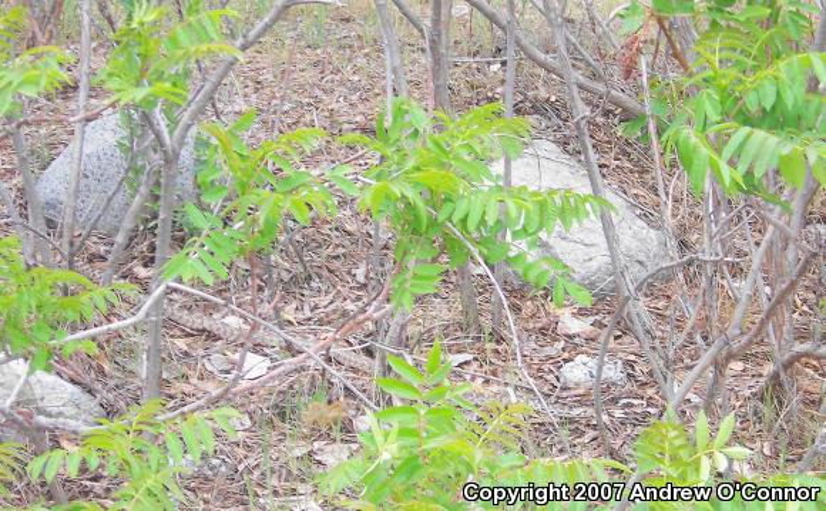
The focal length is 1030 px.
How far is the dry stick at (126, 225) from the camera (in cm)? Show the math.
Opposite edges: (154, 165), (103, 283)
Physical size ≈ 41.7 cm
Size in the image = √((154 − 103)² + (283 − 165)²) = 129 px
Distance from the camera = focal length × physical size / size in the image = 1030 × 41.7 / 129 = 333.0 cm
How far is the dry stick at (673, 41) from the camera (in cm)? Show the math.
Opposite edges: (657, 13), (688, 75)
Physical size ≈ 21.8 cm
Size in the image = √((688 − 657)² + (75 − 13)²) = 69 px
Distance from the camera = focal length × physical size / size in the image = 1030 × 21.8 / 69 = 325.4 cm
